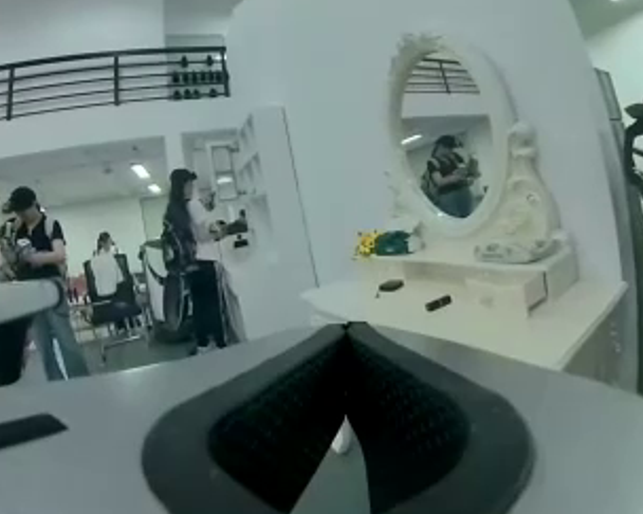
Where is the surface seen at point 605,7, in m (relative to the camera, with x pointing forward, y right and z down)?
(1.622, 2.568, -2.047)

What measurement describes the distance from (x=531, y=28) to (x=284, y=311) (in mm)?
2171

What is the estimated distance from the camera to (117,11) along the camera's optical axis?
328.0cm

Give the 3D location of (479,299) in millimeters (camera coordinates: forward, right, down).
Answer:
(722, 367, 112)

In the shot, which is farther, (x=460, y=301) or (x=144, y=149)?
(x=144, y=149)

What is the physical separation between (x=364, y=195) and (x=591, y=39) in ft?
9.142

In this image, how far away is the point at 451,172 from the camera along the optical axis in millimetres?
995

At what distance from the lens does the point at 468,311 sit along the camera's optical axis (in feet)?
2.507

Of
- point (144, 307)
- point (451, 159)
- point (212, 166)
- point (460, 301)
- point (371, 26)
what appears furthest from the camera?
point (144, 307)

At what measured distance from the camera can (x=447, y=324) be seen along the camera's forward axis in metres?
0.737

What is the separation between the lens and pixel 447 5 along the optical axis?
748 millimetres

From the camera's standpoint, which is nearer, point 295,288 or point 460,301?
point 460,301

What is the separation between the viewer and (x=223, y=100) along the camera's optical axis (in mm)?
3782

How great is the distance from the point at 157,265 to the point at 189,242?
726 millimetres

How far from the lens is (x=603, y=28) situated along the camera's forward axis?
1739mm

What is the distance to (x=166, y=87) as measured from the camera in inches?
142.52

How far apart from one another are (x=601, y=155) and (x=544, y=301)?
1.201 ft

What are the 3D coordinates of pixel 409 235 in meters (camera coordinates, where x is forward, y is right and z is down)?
(1.134, 0.315, -0.069)

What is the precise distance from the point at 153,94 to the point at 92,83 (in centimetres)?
83.2

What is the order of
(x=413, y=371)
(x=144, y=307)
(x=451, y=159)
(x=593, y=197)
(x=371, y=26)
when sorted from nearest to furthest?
(x=413, y=371) < (x=593, y=197) < (x=451, y=159) < (x=371, y=26) < (x=144, y=307)

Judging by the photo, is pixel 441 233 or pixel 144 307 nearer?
pixel 441 233

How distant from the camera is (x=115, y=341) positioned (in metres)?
3.207

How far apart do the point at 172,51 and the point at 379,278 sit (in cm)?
433.9
